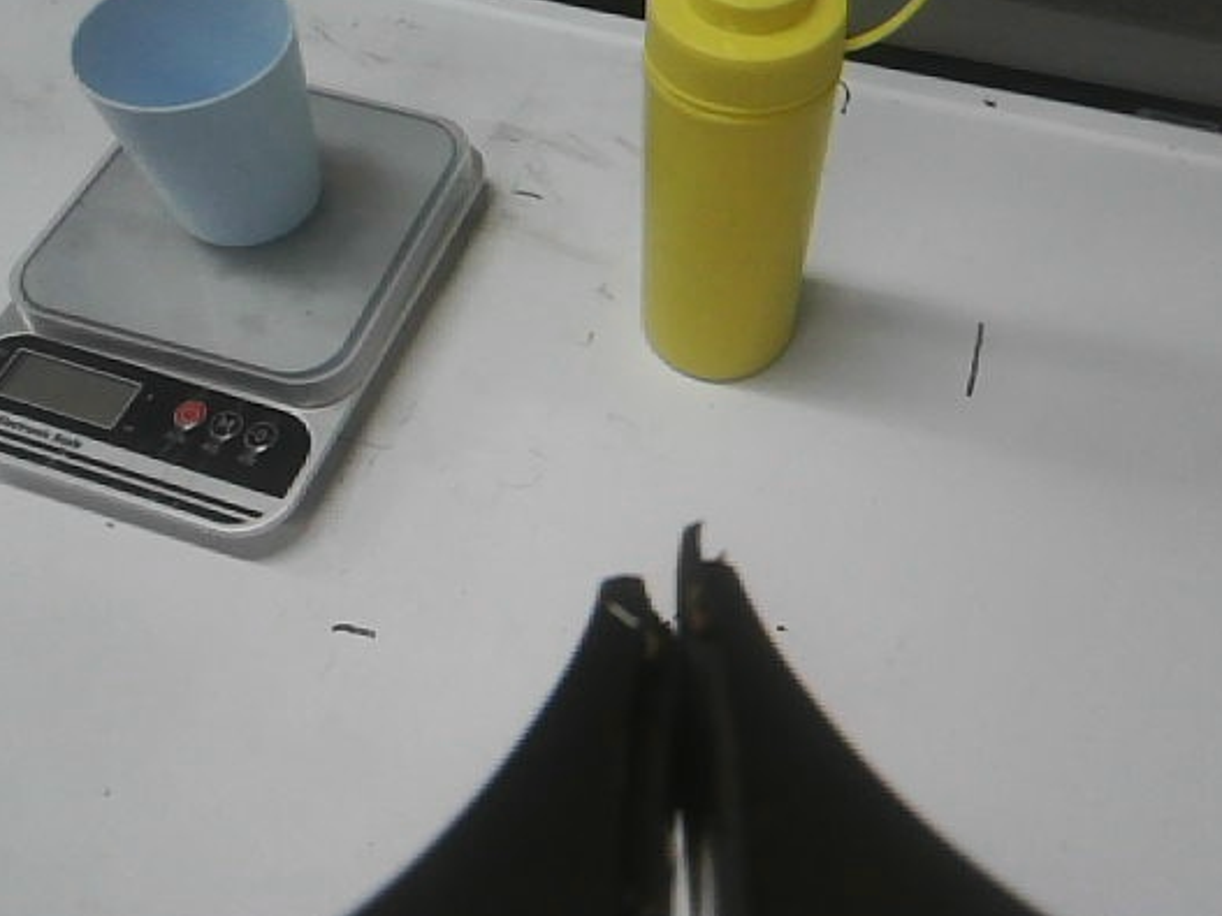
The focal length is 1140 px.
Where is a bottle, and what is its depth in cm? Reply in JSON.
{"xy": [743, 40], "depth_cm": 33.0}
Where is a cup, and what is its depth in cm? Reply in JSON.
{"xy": [186, 61], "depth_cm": 42.5}
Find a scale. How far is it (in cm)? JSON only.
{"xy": [172, 381], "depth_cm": 42.9}
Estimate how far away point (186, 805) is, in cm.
36.1
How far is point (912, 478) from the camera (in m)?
0.434
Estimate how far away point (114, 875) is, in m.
0.349
